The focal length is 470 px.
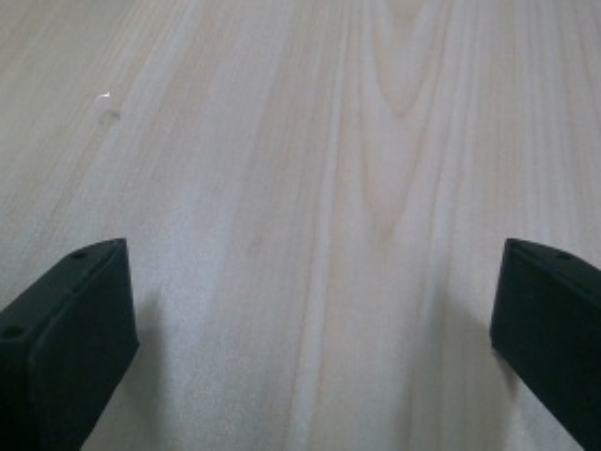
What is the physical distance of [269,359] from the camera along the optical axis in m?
0.10

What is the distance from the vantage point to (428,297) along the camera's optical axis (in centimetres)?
11.0

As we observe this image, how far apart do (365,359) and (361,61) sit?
9.4cm

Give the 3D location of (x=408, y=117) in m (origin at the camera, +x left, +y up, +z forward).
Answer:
(-0.031, 0.032, 0.139)

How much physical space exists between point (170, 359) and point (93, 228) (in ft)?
0.13

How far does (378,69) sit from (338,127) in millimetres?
28

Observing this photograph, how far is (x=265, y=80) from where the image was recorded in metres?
0.14

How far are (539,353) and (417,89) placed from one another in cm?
9.4

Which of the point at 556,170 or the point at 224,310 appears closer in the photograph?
the point at 224,310

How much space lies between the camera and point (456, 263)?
0.12 meters

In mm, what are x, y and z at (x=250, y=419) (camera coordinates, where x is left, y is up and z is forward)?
(10, -39, 93)

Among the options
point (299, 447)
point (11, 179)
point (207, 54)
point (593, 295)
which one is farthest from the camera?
point (207, 54)

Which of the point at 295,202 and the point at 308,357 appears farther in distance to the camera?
the point at 295,202

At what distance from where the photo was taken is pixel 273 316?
0.10 m

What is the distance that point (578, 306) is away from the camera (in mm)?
66

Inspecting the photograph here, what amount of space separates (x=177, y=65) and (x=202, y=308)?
0.266ft

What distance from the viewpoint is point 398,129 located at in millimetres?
136

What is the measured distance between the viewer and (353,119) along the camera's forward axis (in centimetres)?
13.7

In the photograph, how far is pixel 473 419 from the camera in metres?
0.10

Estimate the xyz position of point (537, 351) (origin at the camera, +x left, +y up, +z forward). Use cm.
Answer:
(-3.6, -1.9, 7.4)

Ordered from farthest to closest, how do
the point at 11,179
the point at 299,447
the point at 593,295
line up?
the point at 11,179
the point at 299,447
the point at 593,295

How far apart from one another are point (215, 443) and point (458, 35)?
0.472ft

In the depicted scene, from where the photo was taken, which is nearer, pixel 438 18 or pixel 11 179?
pixel 11 179
